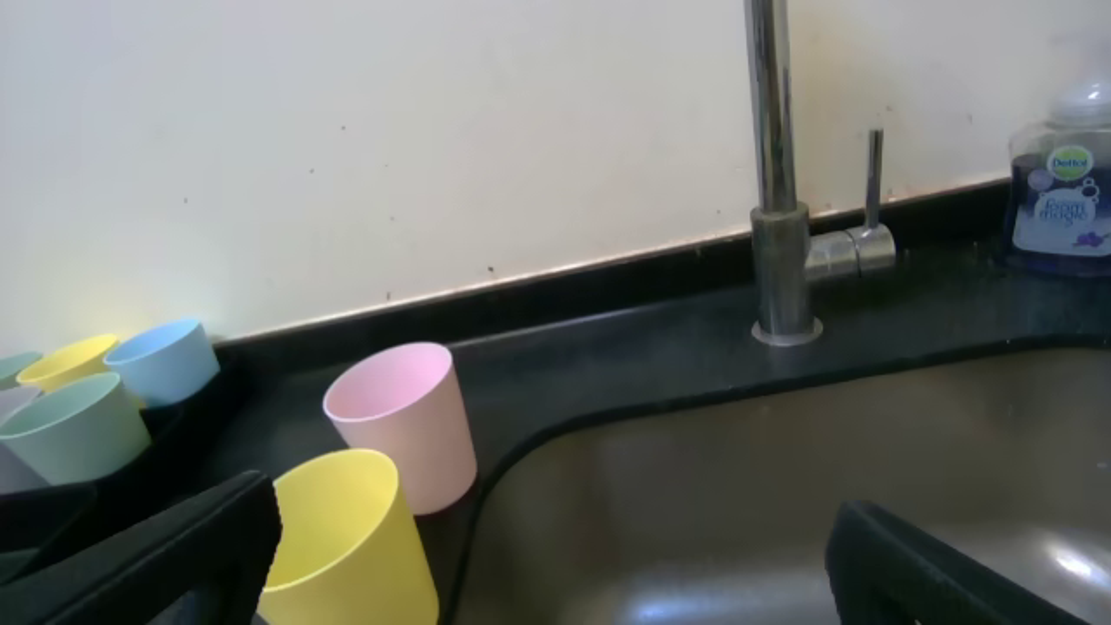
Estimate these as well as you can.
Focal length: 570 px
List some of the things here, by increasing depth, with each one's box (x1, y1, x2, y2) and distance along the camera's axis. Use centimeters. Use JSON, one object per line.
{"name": "yellow cup", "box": [259, 450, 439, 625], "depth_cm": 21.2}
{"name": "pink cup", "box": [323, 342, 477, 514], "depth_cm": 35.5}
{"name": "metal faucet", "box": [746, 0, 896, 347], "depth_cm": 37.6}
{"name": "soap bottle", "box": [1003, 42, 1111, 276], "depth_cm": 38.4}
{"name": "light green cup", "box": [0, 373, 151, 484], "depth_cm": 38.9}
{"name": "black tray", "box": [0, 361, 250, 585], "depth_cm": 38.9}
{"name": "metal sink", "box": [455, 351, 1111, 625], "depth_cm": 41.0}
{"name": "light blue cup", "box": [104, 319, 219, 408], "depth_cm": 46.3}
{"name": "yellow cup", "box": [16, 335, 120, 392], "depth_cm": 50.1}

